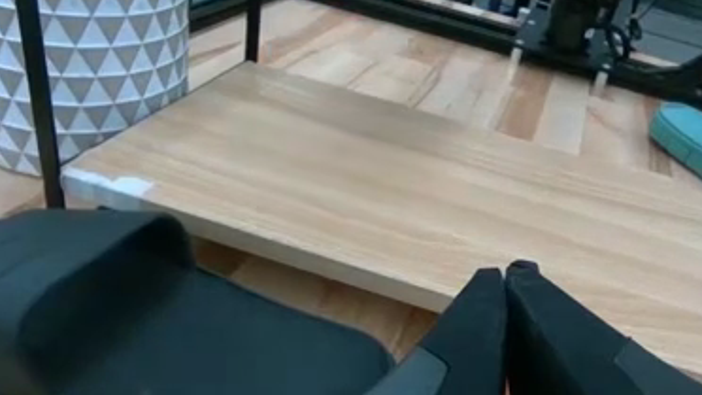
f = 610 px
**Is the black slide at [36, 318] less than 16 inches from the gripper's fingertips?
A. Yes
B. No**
A. Yes

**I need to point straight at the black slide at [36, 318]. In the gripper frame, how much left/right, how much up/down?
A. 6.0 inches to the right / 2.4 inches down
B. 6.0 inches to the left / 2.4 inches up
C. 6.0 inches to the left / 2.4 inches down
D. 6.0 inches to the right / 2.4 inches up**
C. 6.0 inches to the left / 2.4 inches down

